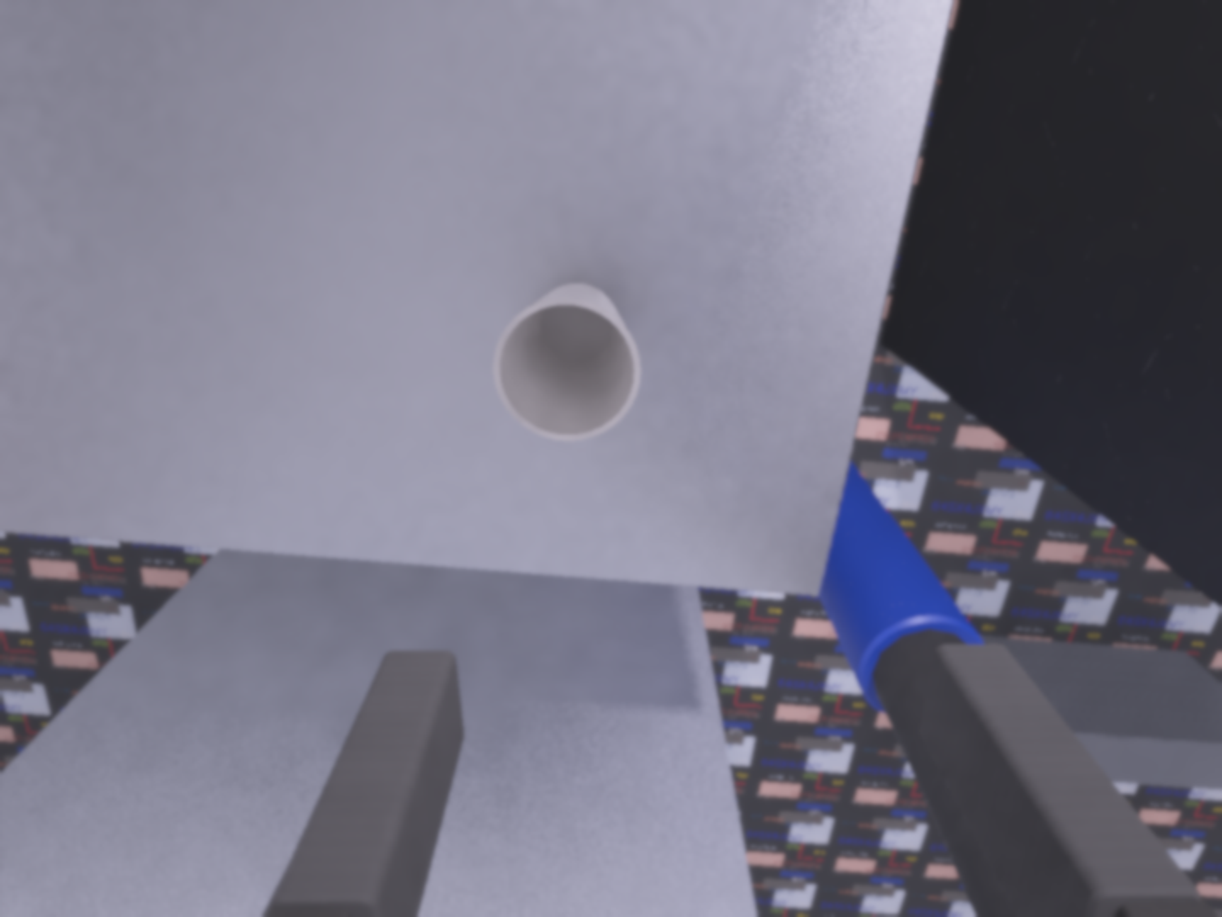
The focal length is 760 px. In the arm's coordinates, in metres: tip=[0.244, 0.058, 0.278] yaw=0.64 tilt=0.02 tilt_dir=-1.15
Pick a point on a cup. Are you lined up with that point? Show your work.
Cup: pixel (567, 364)
Going straight down, the gripper lands at: (635, 273)
Error right in the image ≈ -0.041 m
Error up in the image ≈ -0.052 m
Image right, in the arm's axes = (cos(yaw), sin(yaw)) = (cos(0.64), sin(0.64)) = (0.802, 0.597)
Image up, in the arm's axes = (-sin(yaw), cos(yaw)) = (-0.597, 0.802)
Move = error right * image right + error up * image up = -0.041 * (0.802, 0.597) + (-0.052) * (-0.597, 0.802) = (-0.002, -0.066) m
Target = tip + move = (0.244, 0.058) + (-0.002, -0.066) = (0.242, -0.008) m
Length of the move = sqrt((-0.002)^2 + (-0.066)^2) = 0.066 m
Lined up (within 0.02 m)? 0.066 >= 0.02, so no
